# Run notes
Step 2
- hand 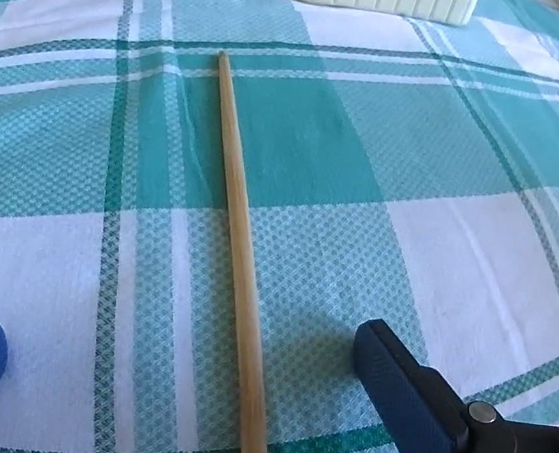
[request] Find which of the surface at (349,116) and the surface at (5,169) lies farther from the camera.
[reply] The surface at (349,116)
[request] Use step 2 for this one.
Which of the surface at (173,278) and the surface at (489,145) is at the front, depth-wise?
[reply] The surface at (173,278)
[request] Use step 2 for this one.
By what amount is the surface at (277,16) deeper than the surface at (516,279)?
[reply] 6.5cm
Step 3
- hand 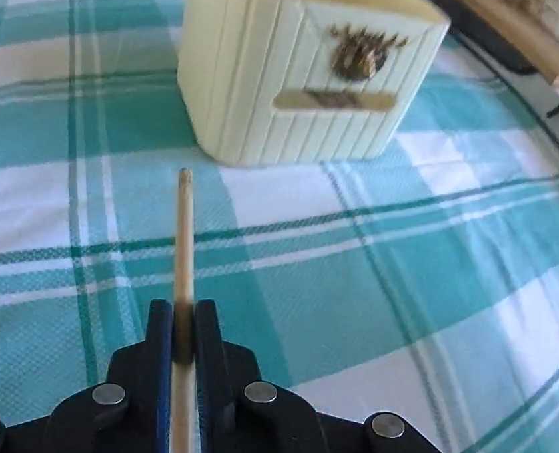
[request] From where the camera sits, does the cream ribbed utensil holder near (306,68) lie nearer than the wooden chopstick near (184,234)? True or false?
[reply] False
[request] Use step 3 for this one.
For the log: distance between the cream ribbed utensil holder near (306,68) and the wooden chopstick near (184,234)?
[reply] 13.0cm
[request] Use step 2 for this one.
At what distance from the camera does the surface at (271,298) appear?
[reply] 12.1cm
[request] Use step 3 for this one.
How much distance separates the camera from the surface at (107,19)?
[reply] 35.8cm
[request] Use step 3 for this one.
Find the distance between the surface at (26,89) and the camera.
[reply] 26.7cm
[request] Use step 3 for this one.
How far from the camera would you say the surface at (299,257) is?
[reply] 24.7cm
